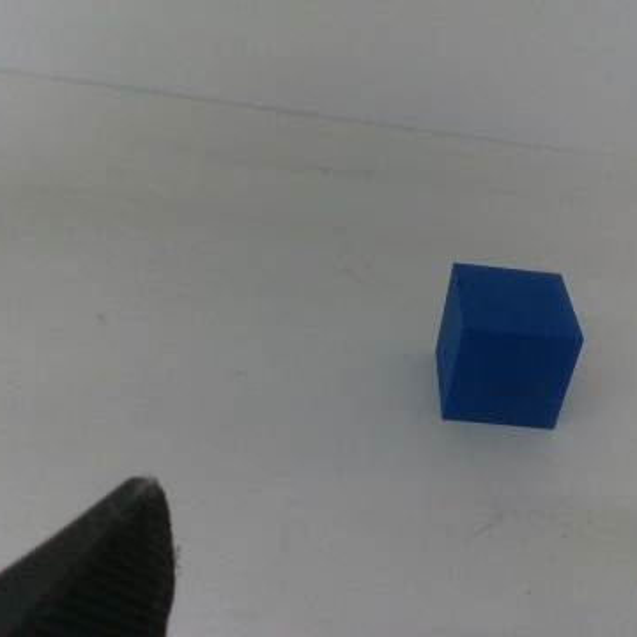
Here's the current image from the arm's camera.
In order to align with the blue cube, should the arm translate left or right? Answer in JSON.
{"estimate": "right"}

Tool tip moves 0.091 m along its heading. Still short of the blue cube afterwards? Answer in JSON.
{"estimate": true}

